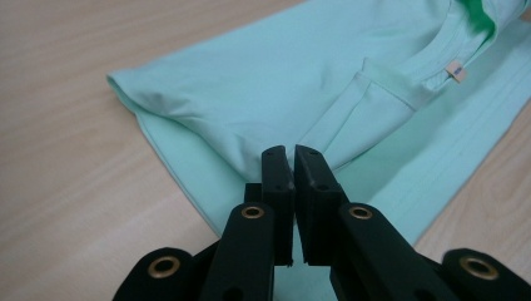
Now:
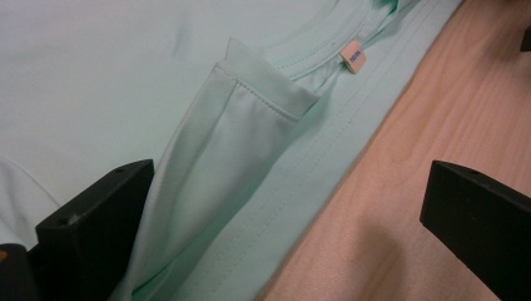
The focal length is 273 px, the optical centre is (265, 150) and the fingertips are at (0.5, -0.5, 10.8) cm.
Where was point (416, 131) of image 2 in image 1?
[516, 179]
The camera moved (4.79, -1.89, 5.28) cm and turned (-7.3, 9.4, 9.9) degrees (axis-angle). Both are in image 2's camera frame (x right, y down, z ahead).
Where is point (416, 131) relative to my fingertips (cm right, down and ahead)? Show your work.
Match in image 1: (516, 179)
Lens distortion: small
Without the rotation = (516, 179) rotated by (7.3, -9.4, -9.9) degrees = (443, 108)
Disparity in x = 443 - 416 = 27 px
Pixels from centre = 443 - 265 = 178 px
Depth = (focal length * move right - pixels from centre * move ahead) / disparity = (273 * 4.79 - 178 * 5.28) / 27 = (1307.67 - 939.84) / 27 = 367.83 / 27 = 13.6 cm
Right of the camera = (x - centre x) * depth / focal length = (416 - 265) * 13.6 / 273 = 7.5 cm
Down from the camera = (y - centre y) * depth / focal length = (131 - 150) * 13.6 / 273 = -0.9 cm
From the fingertips = (right, down, depth) - fingertips = (7.5, -0.9, 13.6) - (0.5, -0.5, 10.8) = (7.0, -0.4, 2.8) cm
Between the fingers? no
